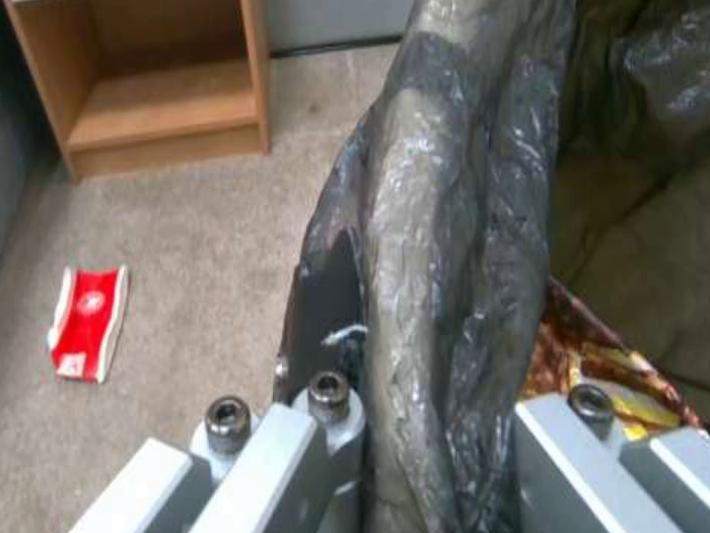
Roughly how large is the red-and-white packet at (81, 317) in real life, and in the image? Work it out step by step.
Physical span ≈ 10.5 cm
Edges: (55, 310), (120, 328)
Apparent span = sqrt((120 - 55)^2 + (328 - 310)^2) = 67 px
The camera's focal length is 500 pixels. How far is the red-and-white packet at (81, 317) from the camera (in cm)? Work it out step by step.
Distance = focal length * physical span / apparent span = 500 * 10.5 / 67 = 78.4 cm
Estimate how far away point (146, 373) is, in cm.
68.9
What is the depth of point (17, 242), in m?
0.88
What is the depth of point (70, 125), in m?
0.95
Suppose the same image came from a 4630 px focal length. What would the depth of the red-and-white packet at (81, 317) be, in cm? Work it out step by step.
Distance = focal length * physical span / apparent span = 4630 * 10.5 / 67 = 725.6 cm
